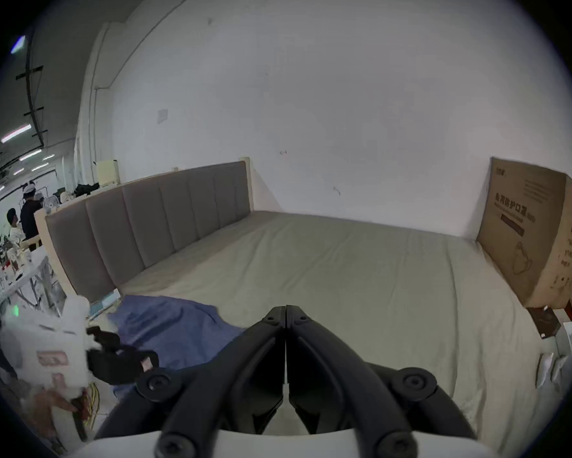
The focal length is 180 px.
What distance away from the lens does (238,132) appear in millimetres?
1120

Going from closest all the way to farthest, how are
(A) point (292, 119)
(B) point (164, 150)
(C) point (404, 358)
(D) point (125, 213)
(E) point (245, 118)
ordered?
(C) point (404, 358) < (D) point (125, 213) < (A) point (292, 119) < (E) point (245, 118) < (B) point (164, 150)

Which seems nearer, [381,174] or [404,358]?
[404,358]

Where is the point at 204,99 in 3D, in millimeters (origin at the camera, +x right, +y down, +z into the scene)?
(-635, -1026, 1118)

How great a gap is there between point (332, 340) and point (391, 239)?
83.7cm

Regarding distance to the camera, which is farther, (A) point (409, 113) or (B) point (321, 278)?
(A) point (409, 113)

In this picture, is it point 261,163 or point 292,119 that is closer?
point 292,119

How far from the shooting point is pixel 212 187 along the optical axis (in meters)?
0.891

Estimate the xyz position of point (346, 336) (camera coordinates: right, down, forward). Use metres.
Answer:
(0.133, 0.234, 0.343)

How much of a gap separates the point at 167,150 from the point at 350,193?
172.5 centimetres

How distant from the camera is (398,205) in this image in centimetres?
87.5

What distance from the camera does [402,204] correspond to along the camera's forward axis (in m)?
0.866

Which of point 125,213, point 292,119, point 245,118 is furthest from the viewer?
point 245,118

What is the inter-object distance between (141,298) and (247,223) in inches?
26.68

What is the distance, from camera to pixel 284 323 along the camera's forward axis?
85 mm

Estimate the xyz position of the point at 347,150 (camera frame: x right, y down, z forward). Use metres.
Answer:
(0.332, -0.425, 0.896)

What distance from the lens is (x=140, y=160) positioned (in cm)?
175.9

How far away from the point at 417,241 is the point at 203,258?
95.1 cm

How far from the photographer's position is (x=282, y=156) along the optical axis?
1064mm

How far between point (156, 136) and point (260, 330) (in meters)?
2.233

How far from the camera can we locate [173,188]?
2.258ft

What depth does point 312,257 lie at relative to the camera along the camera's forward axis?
2.156ft

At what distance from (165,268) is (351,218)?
97.6 cm
